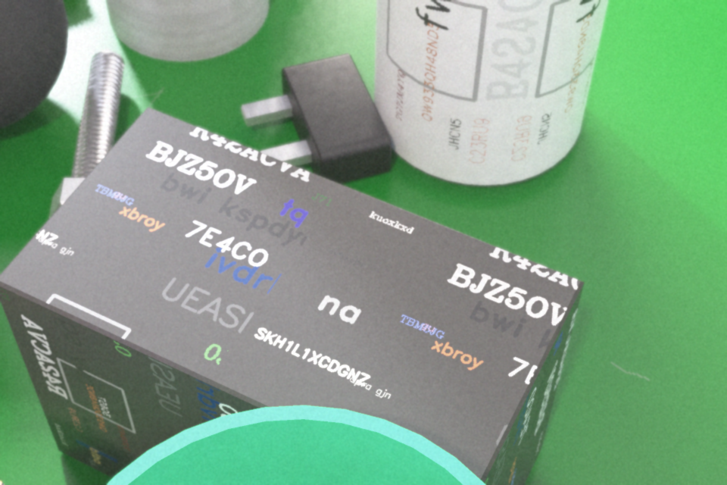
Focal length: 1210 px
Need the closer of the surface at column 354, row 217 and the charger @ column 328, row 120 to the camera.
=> the surface at column 354, row 217
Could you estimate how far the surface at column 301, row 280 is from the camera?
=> 0.275m
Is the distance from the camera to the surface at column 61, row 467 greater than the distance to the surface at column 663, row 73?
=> no
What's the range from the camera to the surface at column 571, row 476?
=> 0.334m
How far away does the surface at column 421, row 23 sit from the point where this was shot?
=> 0.349m
